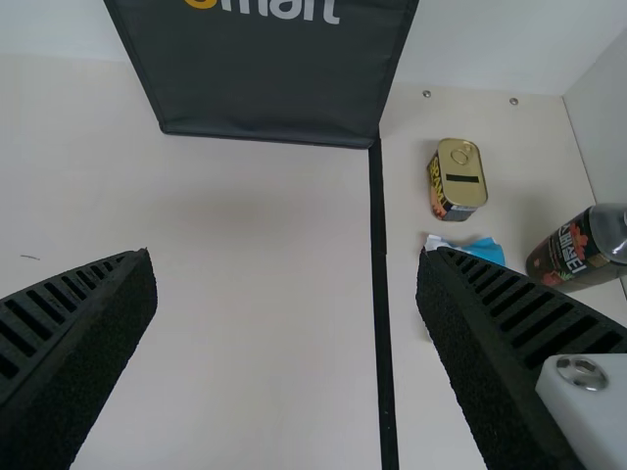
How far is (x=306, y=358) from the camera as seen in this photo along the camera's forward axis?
415 millimetres

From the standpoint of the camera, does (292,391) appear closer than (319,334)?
Yes

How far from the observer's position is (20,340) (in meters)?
0.075

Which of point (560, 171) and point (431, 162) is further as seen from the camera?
point (560, 171)

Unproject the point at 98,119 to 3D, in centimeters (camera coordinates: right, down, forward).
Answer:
(-29.7, -15.8, 52.5)

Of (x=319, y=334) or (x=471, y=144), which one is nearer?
(x=319, y=334)

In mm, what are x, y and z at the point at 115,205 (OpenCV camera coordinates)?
(-247, -37, 474)

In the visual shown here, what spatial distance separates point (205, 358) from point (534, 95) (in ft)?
2.012

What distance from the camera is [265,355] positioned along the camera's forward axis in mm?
413

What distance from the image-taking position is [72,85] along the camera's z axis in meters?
0.545

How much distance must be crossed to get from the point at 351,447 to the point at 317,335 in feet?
0.380

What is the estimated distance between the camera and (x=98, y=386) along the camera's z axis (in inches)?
3.25

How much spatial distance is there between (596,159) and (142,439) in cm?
65.8

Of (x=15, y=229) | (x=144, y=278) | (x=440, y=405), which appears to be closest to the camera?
(x=144, y=278)

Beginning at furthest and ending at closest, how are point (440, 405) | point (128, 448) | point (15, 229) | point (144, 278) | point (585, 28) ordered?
point (585, 28) > point (15, 229) > point (440, 405) > point (128, 448) > point (144, 278)

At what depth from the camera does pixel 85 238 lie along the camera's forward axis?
1.488 ft

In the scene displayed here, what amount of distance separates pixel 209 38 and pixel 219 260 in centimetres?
24.0

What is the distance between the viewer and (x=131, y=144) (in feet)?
1.681

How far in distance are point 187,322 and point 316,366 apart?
0.149 meters

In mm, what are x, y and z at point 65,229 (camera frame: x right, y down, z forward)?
(-298, -6, 456)

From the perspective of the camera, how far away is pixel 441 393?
410mm

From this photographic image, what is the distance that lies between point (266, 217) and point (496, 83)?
0.414m

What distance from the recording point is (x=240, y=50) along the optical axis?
40.4cm
